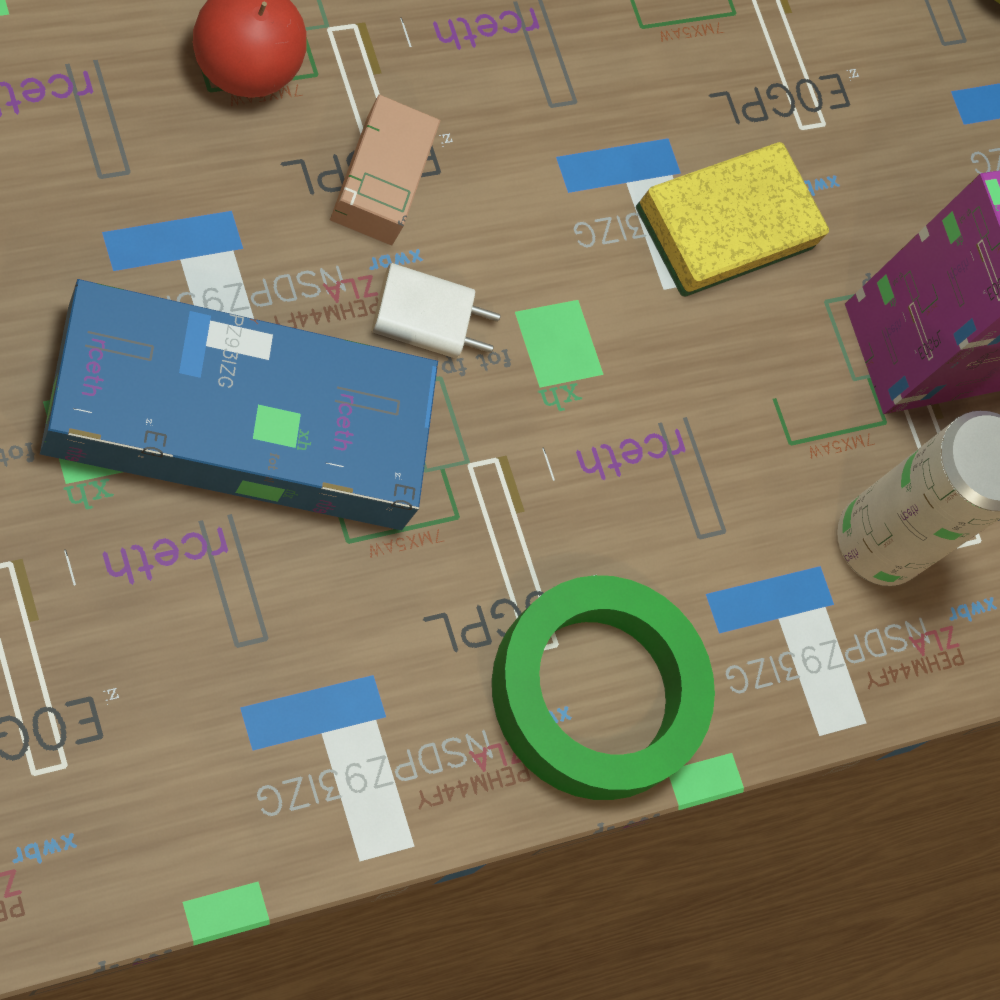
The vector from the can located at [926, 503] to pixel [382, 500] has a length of 0.9 ft.
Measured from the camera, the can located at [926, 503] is 4.1 ft away.
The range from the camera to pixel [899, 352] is 4.4 ft.
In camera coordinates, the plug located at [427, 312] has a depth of 4.2 ft.
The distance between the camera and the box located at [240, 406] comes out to 4.0 ft.
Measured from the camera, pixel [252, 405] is 4.0 ft away.
